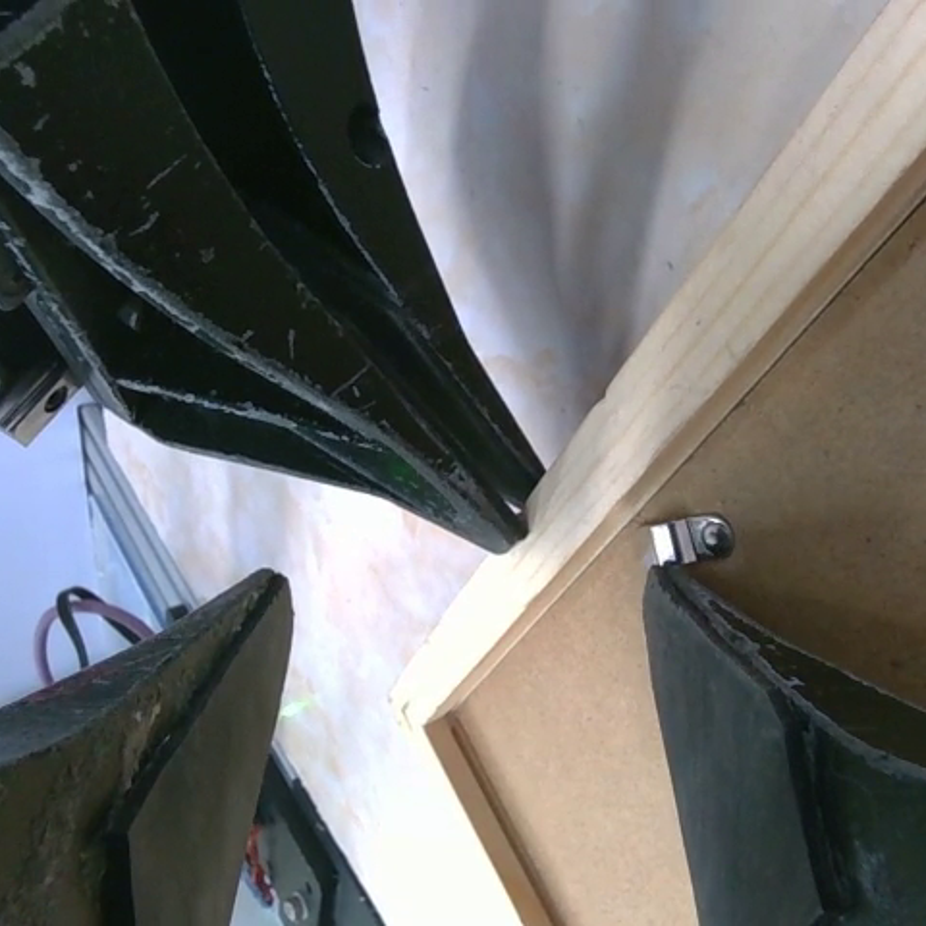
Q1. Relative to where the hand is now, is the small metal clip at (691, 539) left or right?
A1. Right

